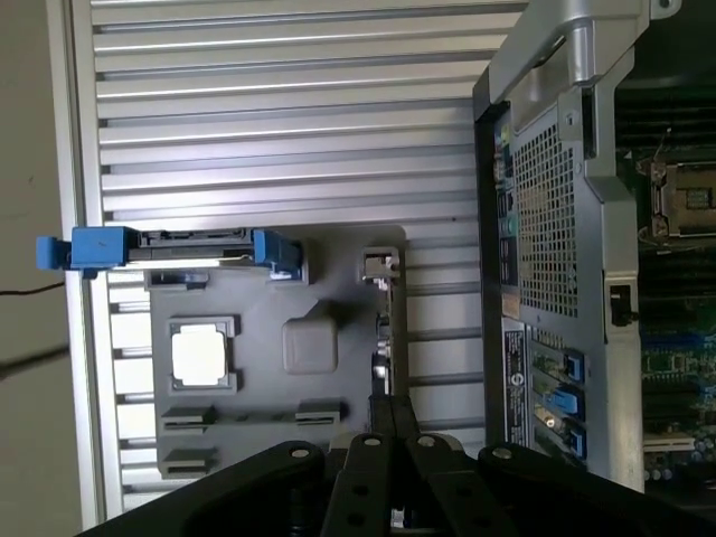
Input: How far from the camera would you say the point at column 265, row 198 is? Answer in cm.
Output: about 37.9 centimetres
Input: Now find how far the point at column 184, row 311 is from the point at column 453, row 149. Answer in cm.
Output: about 26.7 centimetres
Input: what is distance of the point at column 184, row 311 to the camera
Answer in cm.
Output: about 37.1 centimetres
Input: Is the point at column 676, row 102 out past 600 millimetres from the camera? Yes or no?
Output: no
